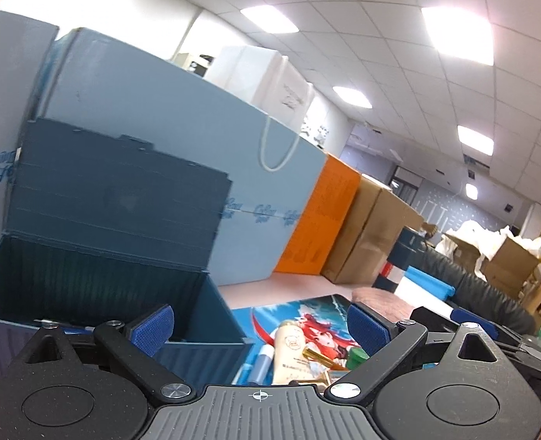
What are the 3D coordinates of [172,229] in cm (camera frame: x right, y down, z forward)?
(-9.3, 0.9, 26.5)

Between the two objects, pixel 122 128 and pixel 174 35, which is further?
pixel 174 35

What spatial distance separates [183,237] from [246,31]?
4581 mm

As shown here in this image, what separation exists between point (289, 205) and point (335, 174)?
0.624ft

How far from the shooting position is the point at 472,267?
1559 mm

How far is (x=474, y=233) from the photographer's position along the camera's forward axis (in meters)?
1.72

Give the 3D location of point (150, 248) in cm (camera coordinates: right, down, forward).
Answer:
(-11.3, 2.6, 25.7)

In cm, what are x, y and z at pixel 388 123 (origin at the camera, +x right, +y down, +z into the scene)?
(234.1, -193.9, 518.1)

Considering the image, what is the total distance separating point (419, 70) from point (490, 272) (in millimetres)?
2400

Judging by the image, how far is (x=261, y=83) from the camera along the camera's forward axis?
36.6cm

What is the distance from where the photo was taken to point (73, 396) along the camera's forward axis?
0.142ft

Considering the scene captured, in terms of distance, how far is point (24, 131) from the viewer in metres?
0.18

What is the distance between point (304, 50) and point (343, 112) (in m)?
2.42

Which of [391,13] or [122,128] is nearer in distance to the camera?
[122,128]

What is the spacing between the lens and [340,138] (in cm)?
620.0

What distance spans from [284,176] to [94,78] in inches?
12.85

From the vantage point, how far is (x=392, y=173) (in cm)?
592.7

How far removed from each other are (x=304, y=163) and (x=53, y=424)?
49.0cm

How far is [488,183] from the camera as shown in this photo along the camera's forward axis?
4.42 meters

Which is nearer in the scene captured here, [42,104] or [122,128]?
[42,104]

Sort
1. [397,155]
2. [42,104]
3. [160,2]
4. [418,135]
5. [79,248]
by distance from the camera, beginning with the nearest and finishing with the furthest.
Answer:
[42,104], [79,248], [160,2], [418,135], [397,155]

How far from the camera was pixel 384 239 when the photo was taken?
0.80 metres

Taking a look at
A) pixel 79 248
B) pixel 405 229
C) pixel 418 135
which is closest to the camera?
pixel 79 248
